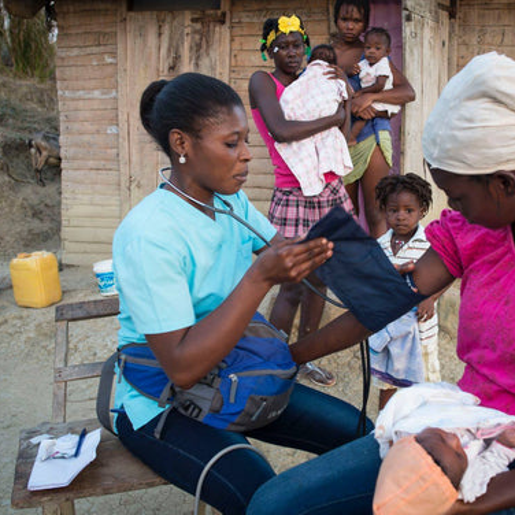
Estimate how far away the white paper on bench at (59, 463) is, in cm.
173.2
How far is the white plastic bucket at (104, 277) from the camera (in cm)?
525.4
